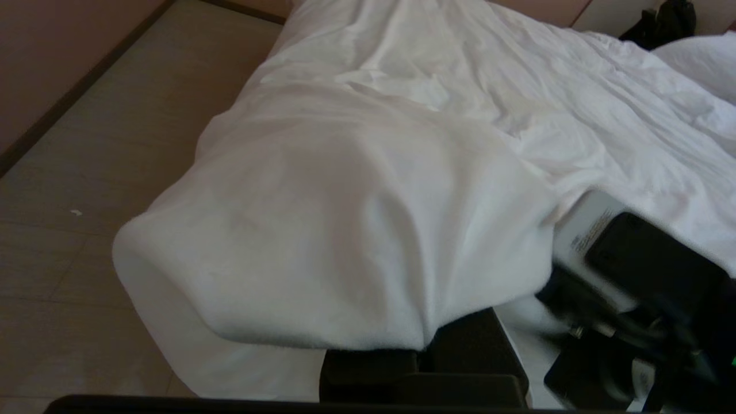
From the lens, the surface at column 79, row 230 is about 98.6 centimetres away.
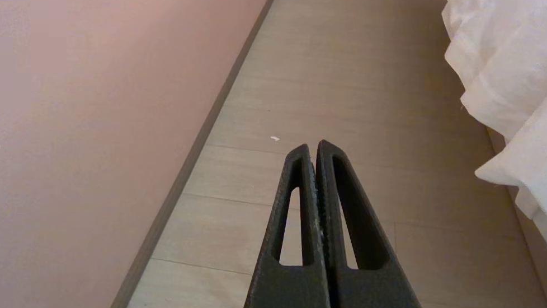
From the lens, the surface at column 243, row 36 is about 140.1 centimetres away.
